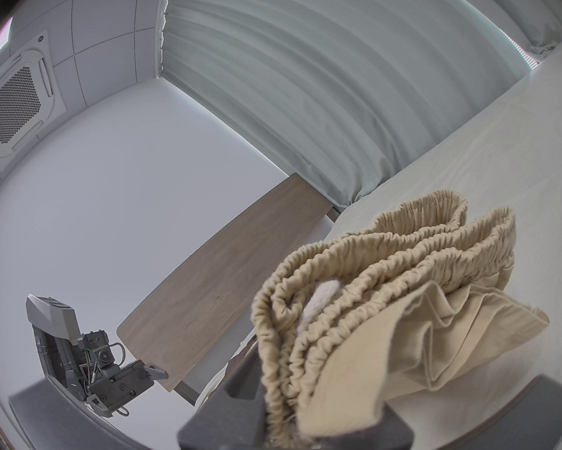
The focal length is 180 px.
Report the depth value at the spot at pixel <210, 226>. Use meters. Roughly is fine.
1.04 m
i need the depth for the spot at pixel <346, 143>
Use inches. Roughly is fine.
39 in
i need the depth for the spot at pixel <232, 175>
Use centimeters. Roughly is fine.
125 cm
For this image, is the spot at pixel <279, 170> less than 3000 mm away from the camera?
yes
